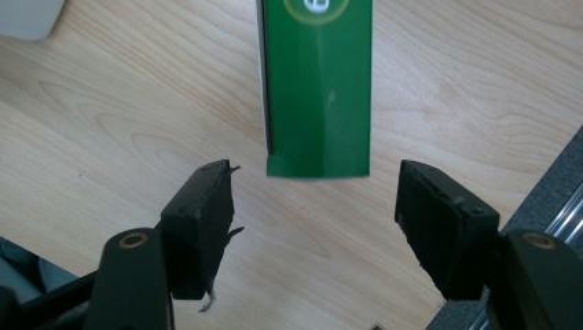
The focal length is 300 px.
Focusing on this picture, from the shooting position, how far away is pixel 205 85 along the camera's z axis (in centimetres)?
21.2

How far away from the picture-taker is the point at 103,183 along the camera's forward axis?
22.7cm

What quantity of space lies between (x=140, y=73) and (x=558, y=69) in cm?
29.2

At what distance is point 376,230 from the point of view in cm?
22.9

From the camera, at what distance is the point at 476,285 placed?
0.073 metres

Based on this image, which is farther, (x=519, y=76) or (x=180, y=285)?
(x=519, y=76)

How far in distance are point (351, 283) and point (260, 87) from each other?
0.548 ft

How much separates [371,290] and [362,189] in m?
0.085

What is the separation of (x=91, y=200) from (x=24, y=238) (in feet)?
0.219

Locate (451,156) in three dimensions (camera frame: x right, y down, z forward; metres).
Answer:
(0.118, -0.006, 0.218)

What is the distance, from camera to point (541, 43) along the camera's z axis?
203 millimetres

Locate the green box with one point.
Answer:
[316,83]

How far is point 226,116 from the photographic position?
21.6 cm

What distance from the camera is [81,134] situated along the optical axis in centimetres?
22.1

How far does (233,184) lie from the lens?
0.738 ft

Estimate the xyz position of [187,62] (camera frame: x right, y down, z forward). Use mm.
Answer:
(-73, -72, 210)

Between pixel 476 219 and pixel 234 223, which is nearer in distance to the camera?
pixel 476 219

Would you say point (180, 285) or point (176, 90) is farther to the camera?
point (176, 90)
